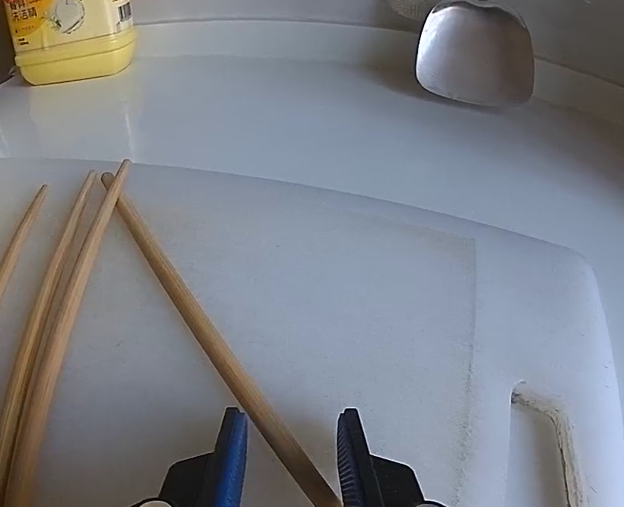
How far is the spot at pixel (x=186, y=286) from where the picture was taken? 6.7 in
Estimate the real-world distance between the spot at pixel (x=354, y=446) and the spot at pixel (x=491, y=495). 2.1 in
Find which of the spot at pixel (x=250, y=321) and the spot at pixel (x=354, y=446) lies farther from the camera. the spot at pixel (x=250, y=321)
